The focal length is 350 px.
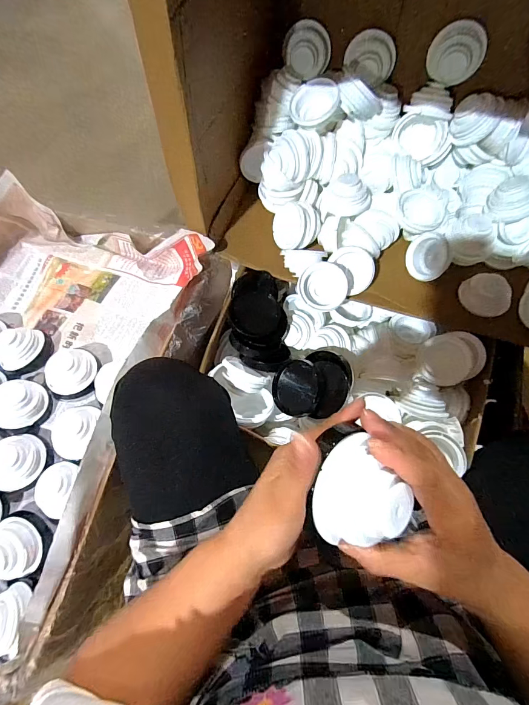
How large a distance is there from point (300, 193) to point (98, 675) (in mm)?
679

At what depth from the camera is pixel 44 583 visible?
0.444m

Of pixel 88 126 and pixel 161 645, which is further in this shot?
pixel 88 126

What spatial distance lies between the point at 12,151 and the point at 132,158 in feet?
1.391

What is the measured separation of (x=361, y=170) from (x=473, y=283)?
0.285 meters

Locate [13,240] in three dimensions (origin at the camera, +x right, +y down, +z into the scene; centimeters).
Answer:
(-50.5, -22.4, 70.3)

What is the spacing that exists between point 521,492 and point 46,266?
977 millimetres

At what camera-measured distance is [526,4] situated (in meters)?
0.518

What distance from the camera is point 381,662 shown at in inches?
12.12

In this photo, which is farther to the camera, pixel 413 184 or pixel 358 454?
pixel 413 184

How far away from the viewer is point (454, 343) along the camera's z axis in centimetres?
57.0

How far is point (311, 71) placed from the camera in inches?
23.57

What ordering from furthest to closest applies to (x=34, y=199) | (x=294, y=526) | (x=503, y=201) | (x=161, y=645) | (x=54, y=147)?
(x=54, y=147)
(x=34, y=199)
(x=503, y=201)
(x=161, y=645)
(x=294, y=526)

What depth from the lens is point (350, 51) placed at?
22.68 inches

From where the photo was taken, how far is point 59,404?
0.597 metres

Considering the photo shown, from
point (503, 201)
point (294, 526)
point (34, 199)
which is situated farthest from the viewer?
point (34, 199)

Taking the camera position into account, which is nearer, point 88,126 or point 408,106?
point 408,106

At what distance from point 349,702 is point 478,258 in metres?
0.642

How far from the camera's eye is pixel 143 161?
123.6 cm

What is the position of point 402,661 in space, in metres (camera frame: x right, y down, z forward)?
(0.122, 0.272, 0.308)

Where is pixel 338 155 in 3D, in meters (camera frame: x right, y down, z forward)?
(0.128, -0.339, 0.603)

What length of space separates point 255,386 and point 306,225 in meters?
0.297

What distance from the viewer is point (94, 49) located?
1.382m
